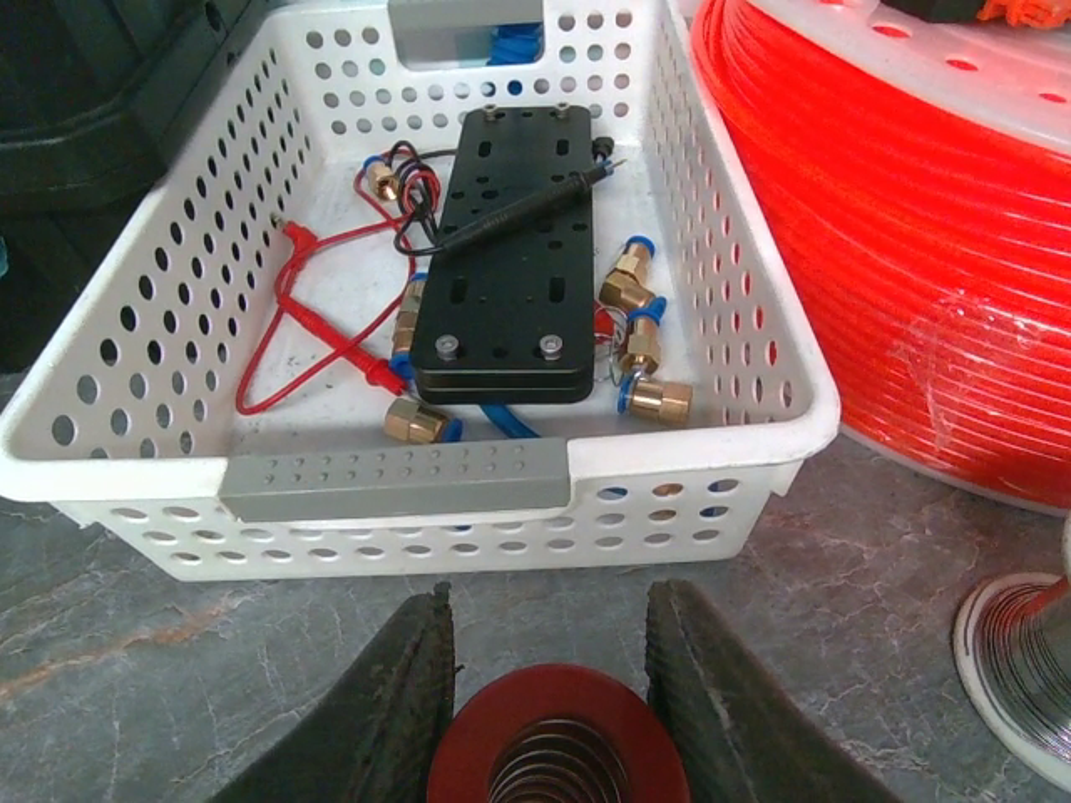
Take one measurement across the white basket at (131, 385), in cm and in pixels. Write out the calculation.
Actual size ≈ 20.2 cm
Edges: (81, 298), (787, 275)
Size in pixels = sqrt((787 - 81)^2 + (298 - 275)^2) = 706 px
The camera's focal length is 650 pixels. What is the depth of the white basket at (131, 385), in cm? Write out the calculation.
Distance from the camera = focal length * actual size / size in pixels = 650 * 20.2 / 706 = 18.6 cm
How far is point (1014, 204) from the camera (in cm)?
15.9
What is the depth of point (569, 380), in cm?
23.4
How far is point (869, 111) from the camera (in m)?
0.174
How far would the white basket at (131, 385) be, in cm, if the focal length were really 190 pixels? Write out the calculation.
Distance from the camera = focal length * actual size / size in pixels = 190 * 20.2 / 706 = 5.4 cm
